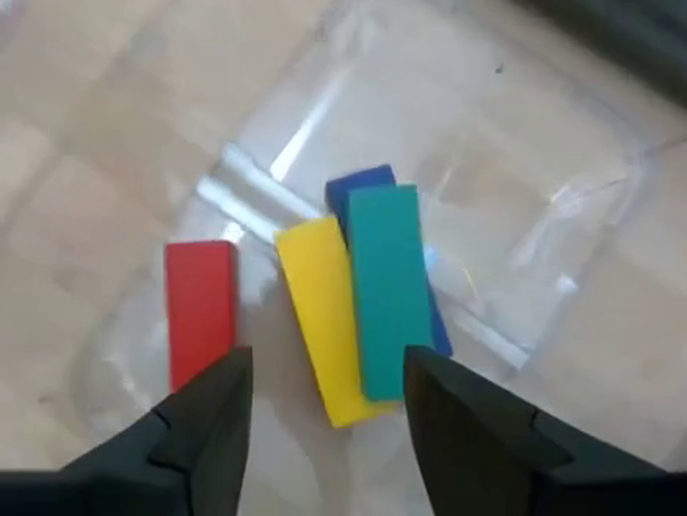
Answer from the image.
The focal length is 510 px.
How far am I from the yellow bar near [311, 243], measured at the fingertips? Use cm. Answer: 8.6 cm
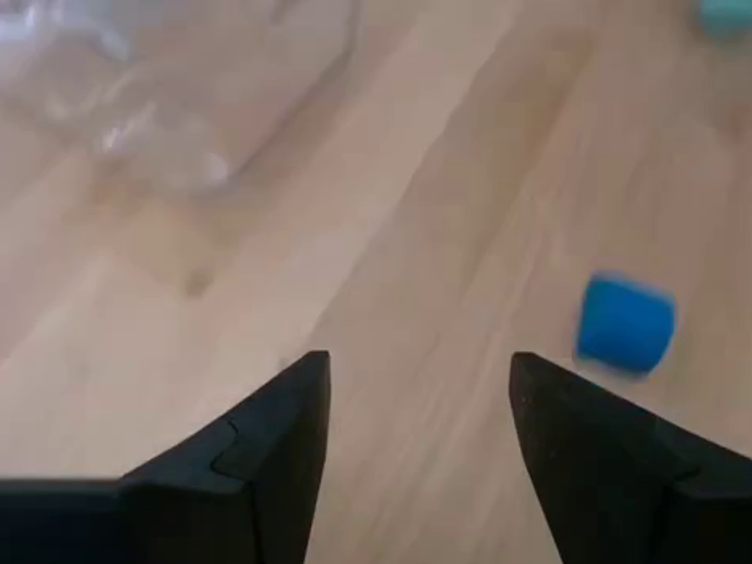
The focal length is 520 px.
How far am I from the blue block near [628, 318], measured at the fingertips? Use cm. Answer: 13.5 cm
